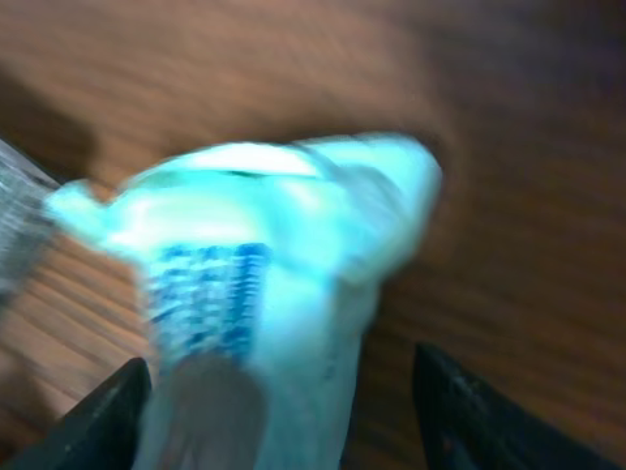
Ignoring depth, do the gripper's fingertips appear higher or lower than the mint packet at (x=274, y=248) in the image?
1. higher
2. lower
2
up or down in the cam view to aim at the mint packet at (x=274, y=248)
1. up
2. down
1
